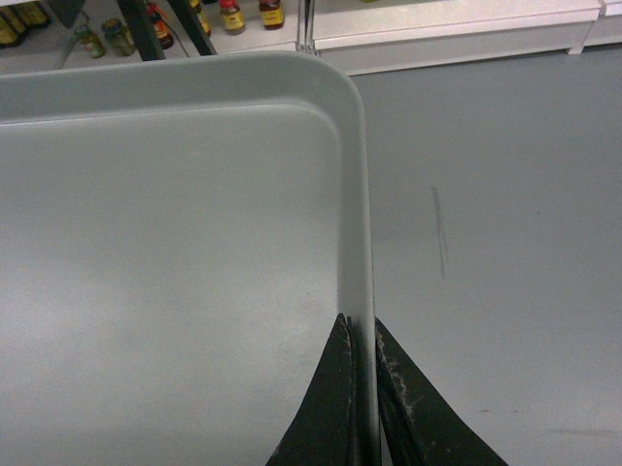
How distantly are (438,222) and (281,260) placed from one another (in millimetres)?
1005

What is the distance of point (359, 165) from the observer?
113 millimetres

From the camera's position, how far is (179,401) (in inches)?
3.96

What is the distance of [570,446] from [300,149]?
917 mm

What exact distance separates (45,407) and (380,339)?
91 mm

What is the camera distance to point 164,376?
0.104m

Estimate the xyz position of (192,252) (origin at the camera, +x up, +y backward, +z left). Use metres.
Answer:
(-0.004, -0.121, 0.039)

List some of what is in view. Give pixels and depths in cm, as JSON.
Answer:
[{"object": "tray", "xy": [175, 223], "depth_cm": 12.6}]

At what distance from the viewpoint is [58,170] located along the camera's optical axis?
0.463ft

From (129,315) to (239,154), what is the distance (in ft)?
0.207

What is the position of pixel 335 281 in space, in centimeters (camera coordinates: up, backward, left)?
(-1.2, -11.0, -0.5)

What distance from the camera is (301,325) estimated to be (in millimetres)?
105

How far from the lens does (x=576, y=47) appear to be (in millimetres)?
1304

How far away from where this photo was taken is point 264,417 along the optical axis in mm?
96

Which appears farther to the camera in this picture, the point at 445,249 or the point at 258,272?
the point at 445,249

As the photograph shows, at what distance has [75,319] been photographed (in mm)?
113

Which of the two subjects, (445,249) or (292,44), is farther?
(292,44)

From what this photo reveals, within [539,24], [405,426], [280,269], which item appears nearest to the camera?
[405,426]
